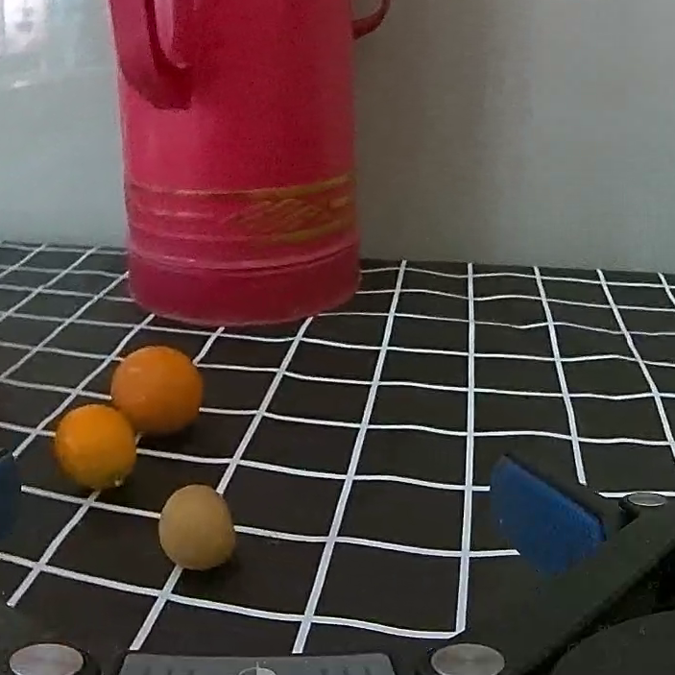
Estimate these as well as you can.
Which object has the greater depth, the small tan fruit or the black checked cloth?

the black checked cloth

Looking at the small tan fruit, how wide is it?

roughly 0.9 inches

What's the camera's distance to the tall red thermos?

roughly 14.2 inches

